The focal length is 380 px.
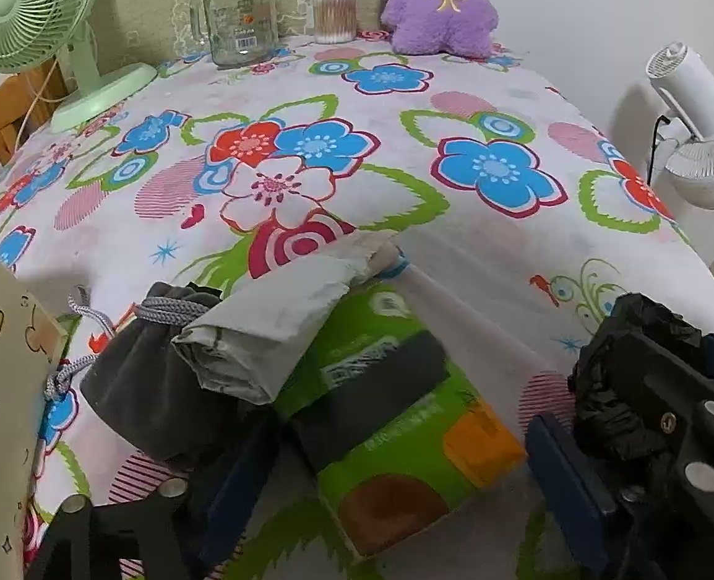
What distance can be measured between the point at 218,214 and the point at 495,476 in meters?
0.179

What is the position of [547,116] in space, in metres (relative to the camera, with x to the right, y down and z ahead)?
(0.155, -0.149, 0.266)

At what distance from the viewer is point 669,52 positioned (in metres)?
0.340

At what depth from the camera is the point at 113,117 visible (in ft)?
1.103

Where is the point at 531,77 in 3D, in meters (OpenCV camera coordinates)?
(0.180, -0.235, 0.335)

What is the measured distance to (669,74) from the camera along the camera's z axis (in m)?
0.336

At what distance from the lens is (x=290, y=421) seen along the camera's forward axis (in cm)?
10.2

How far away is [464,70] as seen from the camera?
1.100ft

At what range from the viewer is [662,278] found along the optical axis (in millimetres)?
152

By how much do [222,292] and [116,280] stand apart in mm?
69

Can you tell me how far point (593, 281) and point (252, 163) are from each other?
20.5 centimetres

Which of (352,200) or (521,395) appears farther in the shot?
(352,200)

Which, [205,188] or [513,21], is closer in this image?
[205,188]

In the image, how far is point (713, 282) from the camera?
0.489 ft

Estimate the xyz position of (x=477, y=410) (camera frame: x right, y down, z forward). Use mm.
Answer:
(33, 33, 96)

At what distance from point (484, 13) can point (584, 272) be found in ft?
1.203

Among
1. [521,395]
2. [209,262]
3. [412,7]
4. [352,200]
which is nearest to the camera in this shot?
[521,395]

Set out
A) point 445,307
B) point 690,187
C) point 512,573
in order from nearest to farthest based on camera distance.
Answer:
point 512,573, point 445,307, point 690,187

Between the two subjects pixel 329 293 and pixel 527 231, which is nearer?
pixel 329 293

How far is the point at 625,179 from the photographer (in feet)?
0.687

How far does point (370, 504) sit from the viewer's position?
0.275 ft

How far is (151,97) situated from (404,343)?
16.86 inches

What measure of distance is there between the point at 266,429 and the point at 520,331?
100 millimetres
